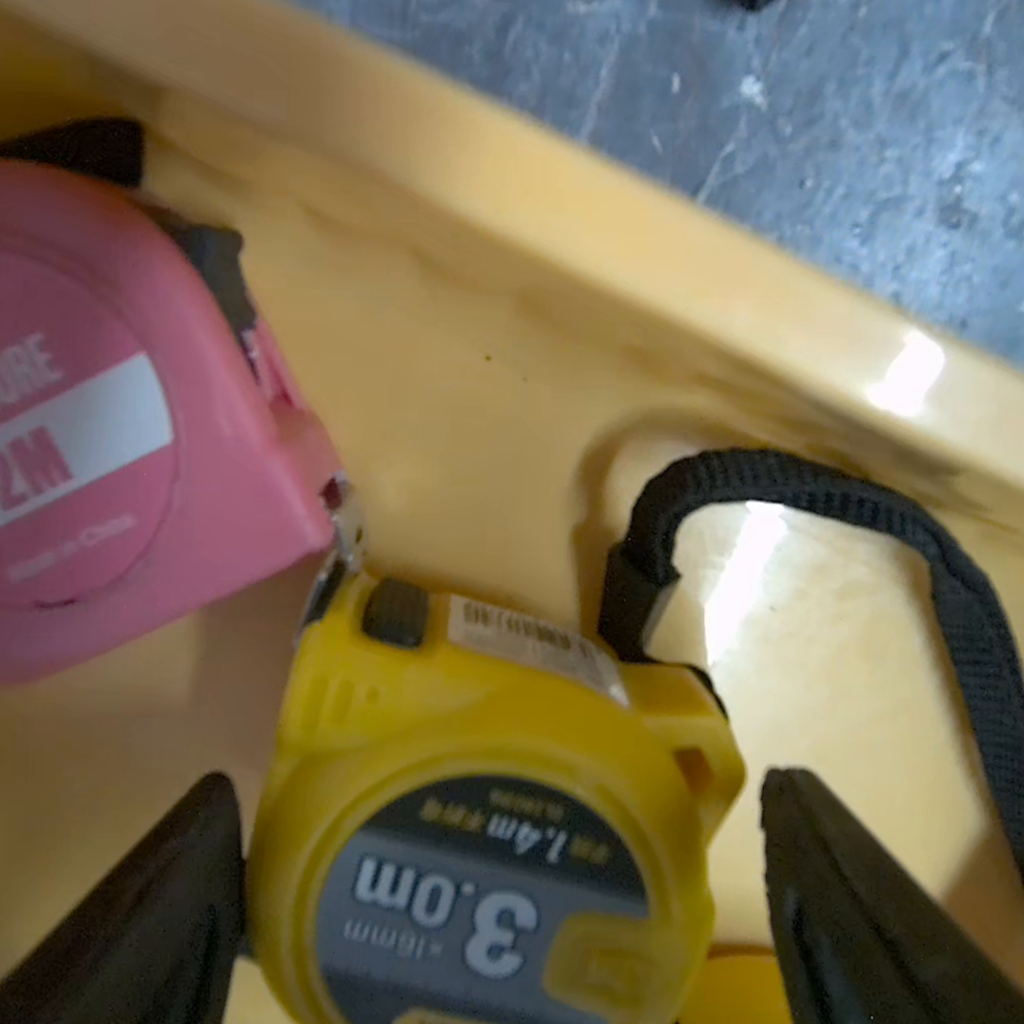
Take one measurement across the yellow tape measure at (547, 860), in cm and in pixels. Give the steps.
Physical size ≈ 5.3 cm
Endpoints: (264, 794), (710, 899)
Apparent size = sqrt((710 - 264)^2 + (899 - 794)^2) = 458 px
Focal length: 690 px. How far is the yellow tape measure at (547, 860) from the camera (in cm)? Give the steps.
Distance = focal length * physical size / apparent size = 690 * 5.3 / 458 = 8.0 cm
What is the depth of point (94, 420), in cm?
7.8
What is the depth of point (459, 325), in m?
0.098
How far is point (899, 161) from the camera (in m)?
0.100
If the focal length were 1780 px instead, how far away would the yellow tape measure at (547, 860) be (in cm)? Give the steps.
Distance = focal length * physical size / apparent size = 1780 * 5.3 / 458 = 20.6 cm
